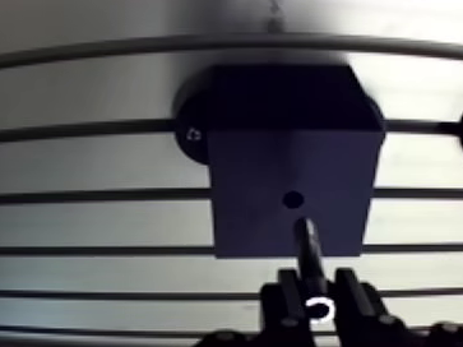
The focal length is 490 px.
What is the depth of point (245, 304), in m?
0.382
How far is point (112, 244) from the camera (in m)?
0.339
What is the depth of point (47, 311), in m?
0.396
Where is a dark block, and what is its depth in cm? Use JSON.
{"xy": [296, 124], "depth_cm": 20.2}
